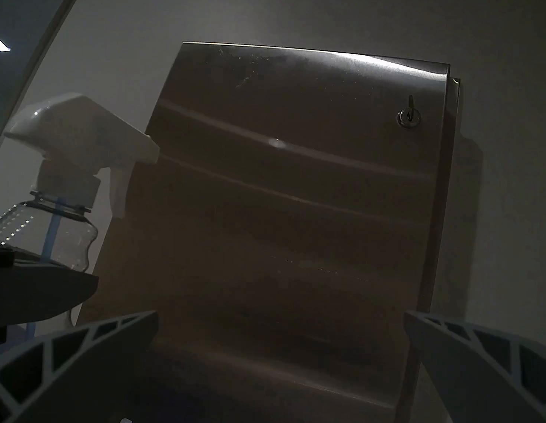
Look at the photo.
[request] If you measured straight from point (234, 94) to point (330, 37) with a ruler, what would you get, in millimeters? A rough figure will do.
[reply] 165 mm
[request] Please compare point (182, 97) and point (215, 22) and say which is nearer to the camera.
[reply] Point (182, 97)
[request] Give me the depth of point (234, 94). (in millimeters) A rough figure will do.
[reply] 382 mm
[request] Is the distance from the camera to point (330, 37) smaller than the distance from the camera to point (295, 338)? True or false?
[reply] False
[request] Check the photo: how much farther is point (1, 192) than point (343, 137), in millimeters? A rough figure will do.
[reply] 144 mm
